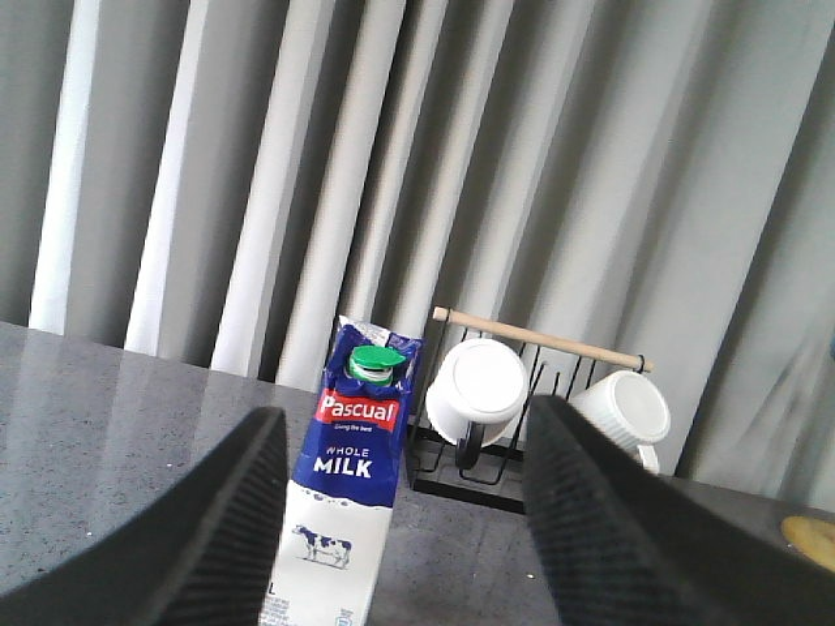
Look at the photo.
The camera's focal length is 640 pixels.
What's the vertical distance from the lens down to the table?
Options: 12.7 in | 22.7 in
12.7 in
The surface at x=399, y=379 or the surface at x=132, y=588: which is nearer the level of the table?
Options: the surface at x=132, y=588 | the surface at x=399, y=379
the surface at x=399, y=379
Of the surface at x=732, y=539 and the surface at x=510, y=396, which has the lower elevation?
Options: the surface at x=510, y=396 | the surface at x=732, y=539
the surface at x=510, y=396
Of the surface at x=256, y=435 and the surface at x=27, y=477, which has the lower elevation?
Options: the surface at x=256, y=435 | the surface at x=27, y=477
the surface at x=27, y=477
